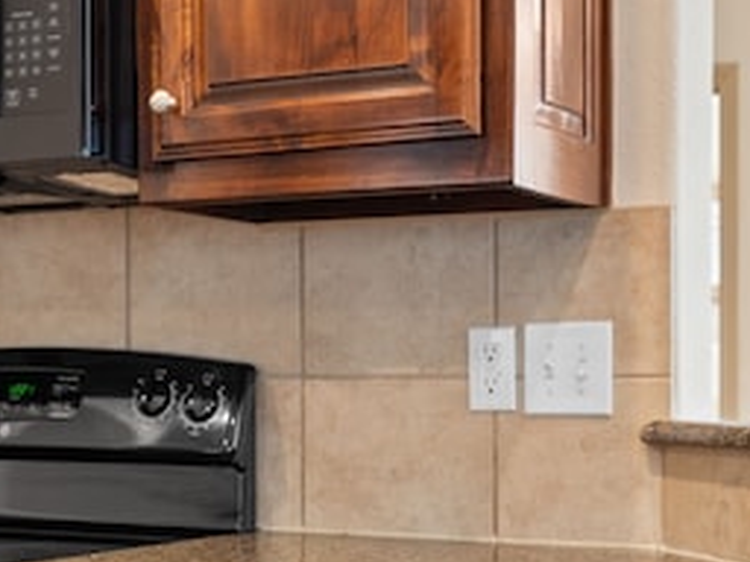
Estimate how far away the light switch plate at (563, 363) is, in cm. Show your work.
Edges: (568, 321), (568, 416)
True size ≈ 13.0 cm
Apparent size = 416 - 321 = 95 px
Focal length ≈ 1520 px
Distance = focal length * true size / apparent size = 1520 * 13.0 / 95 = 208.0 cm
